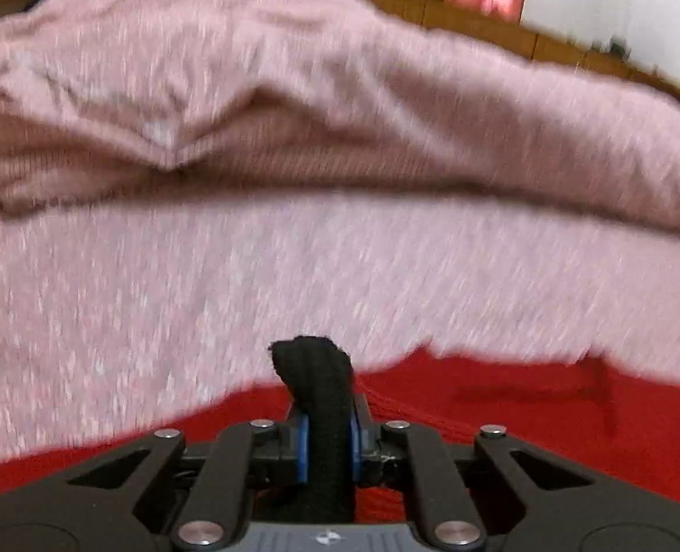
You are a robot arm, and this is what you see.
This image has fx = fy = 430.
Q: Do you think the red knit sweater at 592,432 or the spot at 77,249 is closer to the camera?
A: The red knit sweater at 592,432.
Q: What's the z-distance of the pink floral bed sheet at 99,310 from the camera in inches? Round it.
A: 11 inches.
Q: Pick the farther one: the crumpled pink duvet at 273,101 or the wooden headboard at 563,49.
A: The wooden headboard.
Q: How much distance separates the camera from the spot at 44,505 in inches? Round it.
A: 2 inches.
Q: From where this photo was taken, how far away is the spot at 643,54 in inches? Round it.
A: 73 inches.
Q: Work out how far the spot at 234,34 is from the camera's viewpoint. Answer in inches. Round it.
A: 18 inches.
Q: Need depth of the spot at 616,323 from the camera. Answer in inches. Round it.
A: 13 inches.
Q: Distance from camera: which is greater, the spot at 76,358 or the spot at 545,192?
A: The spot at 545,192.
